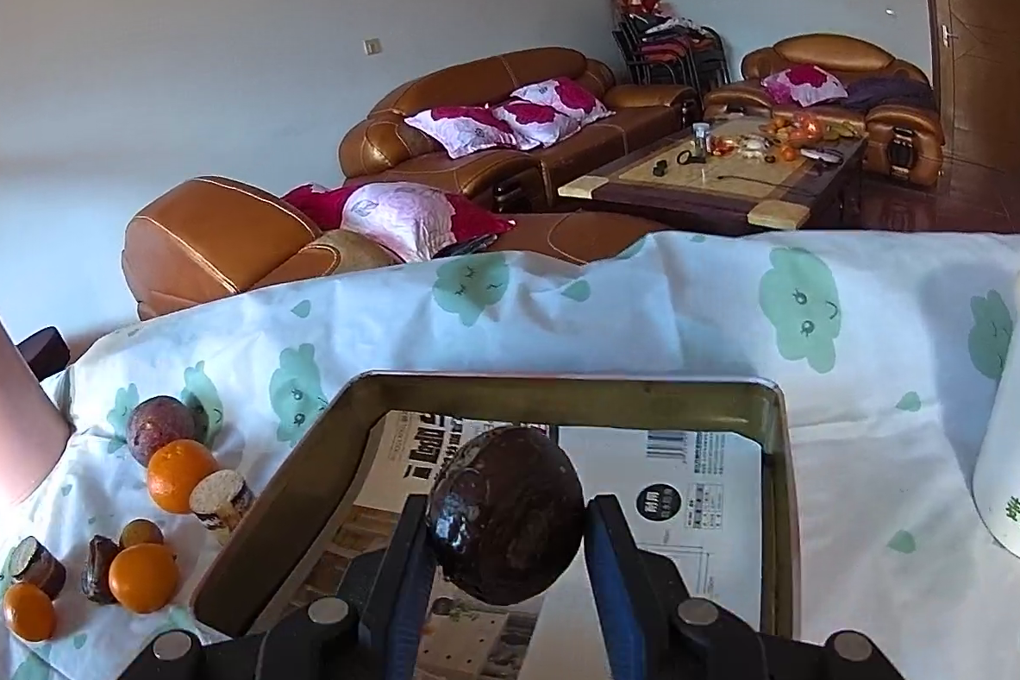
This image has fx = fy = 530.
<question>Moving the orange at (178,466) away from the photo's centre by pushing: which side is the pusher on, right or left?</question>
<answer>right</answer>
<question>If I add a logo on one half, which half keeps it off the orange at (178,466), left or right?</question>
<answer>right</answer>
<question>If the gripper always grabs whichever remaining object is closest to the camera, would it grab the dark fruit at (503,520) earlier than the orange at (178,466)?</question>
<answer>yes</answer>
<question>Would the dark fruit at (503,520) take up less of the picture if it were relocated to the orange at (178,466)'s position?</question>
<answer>yes</answer>
